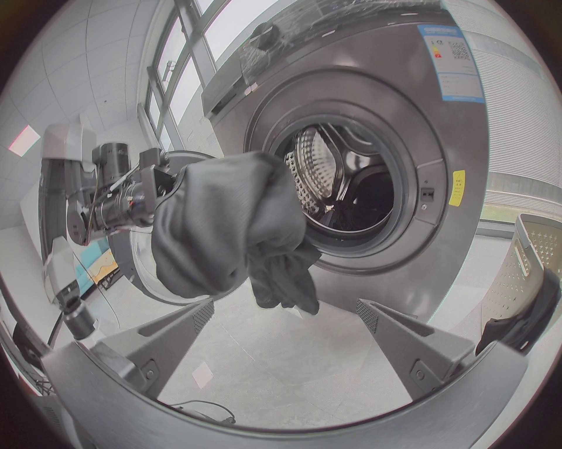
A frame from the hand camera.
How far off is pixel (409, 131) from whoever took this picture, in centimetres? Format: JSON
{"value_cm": 15.2}
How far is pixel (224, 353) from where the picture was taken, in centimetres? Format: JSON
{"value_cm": 48.4}
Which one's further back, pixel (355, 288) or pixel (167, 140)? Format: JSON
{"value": "pixel (167, 140)"}
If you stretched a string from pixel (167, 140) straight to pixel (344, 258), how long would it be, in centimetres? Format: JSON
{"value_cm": 350.5}
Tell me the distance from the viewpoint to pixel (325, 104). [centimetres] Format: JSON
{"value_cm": 20.3}
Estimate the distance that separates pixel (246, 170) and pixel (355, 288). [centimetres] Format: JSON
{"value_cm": 43.3}
